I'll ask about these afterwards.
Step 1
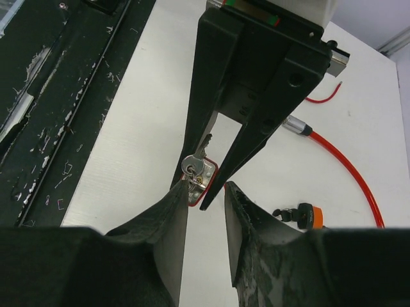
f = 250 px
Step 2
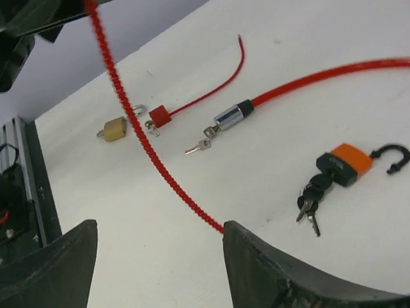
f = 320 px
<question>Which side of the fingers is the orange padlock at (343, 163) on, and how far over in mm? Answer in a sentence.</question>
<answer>The arm's lateral step to align the jaws with the orange padlock at (343, 163) is 208 mm to the right.</answer>
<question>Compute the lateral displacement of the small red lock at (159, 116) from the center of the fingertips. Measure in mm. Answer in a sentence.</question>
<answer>Measured sideways from the fingers, the position of the small red lock at (159, 116) is 4 mm to the left.</answer>
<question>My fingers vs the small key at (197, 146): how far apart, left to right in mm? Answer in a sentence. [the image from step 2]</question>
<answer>To line the gripper up with the small key at (197, 146), it needs to move 55 mm to the right.</answer>
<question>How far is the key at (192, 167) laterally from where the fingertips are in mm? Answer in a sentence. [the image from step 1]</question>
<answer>The left/right gap between the gripper fingers and the key at (192, 167) measures 9 mm to the left.</answer>
